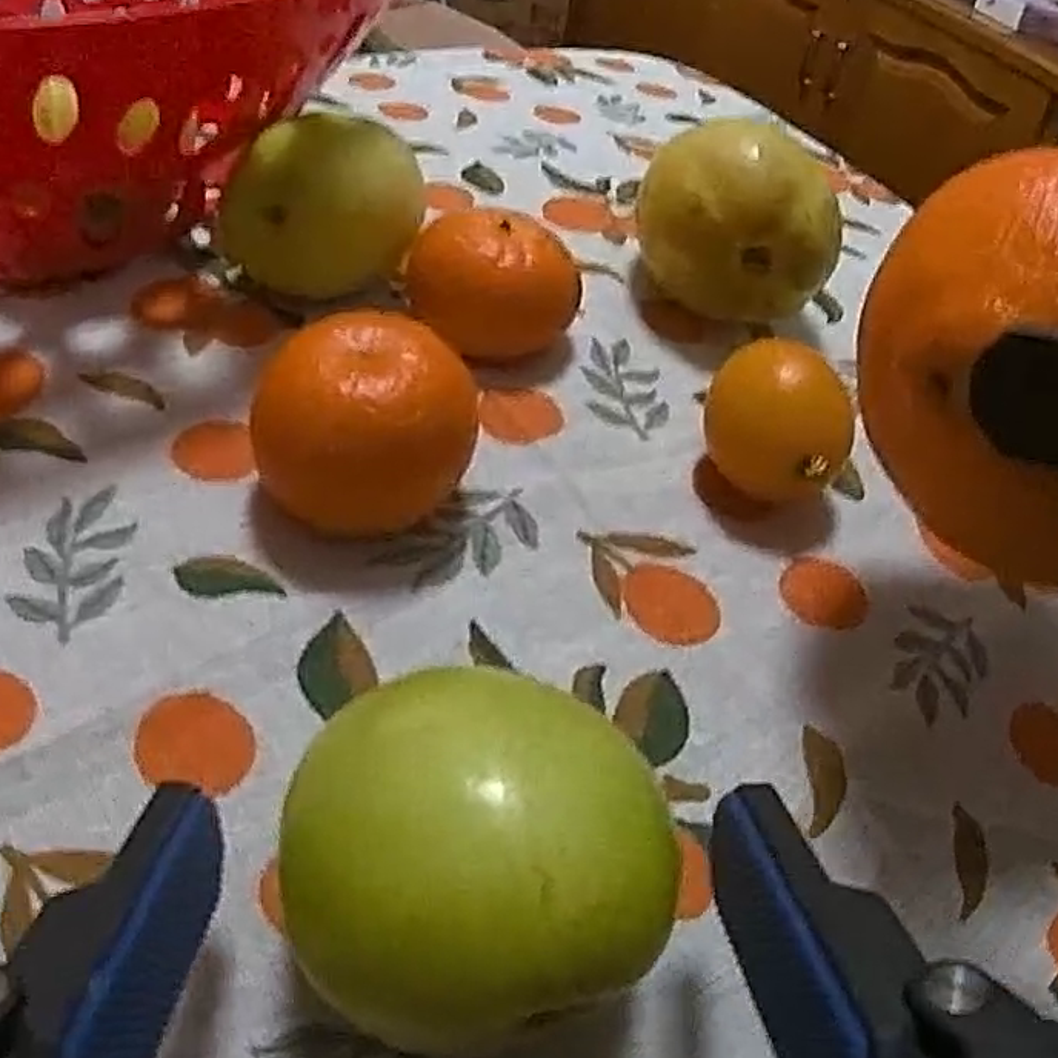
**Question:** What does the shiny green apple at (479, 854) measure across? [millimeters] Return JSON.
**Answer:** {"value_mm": 49}

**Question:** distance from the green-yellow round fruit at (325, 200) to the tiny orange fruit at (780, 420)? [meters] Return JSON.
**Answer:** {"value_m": 0.117}

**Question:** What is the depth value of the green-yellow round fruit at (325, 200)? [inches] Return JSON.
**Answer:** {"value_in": 8.4}

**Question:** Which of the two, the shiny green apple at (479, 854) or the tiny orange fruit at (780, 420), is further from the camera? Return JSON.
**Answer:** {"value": "tiny orange fruit"}

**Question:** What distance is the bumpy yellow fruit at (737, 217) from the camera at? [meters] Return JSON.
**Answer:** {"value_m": 0.227}

